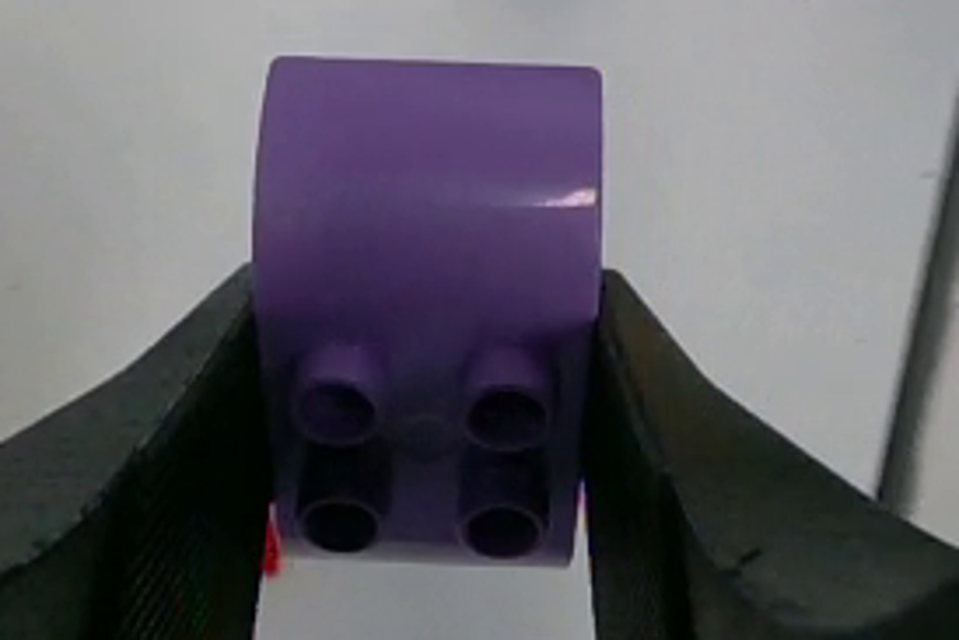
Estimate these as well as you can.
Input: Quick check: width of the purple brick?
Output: 3.1 cm
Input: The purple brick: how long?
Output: 5.0 cm
